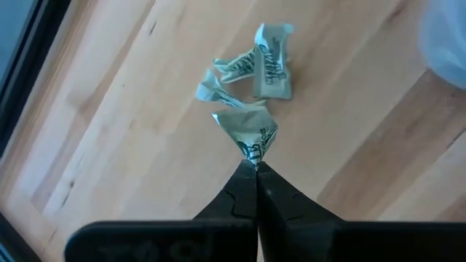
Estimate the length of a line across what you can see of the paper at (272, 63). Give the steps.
Physical size ≈ 5.4 cm
Edges: (272, 96), (274, 24)
Size in pixels = √((274 - 272)² + (96 - 24)²) = 72 px
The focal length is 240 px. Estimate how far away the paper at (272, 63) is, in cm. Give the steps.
Distance = focal length × physical size / size in pixels = 240 × 5.4 / 72 = 18.0 cm
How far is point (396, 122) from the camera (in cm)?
17.0
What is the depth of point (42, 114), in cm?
27.7
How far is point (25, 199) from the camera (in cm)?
29.4
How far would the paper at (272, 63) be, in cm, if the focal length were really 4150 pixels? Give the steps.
Distance = focal length × physical size / size in pixels = 4150 × 5.4 / 72 = 311.2 cm
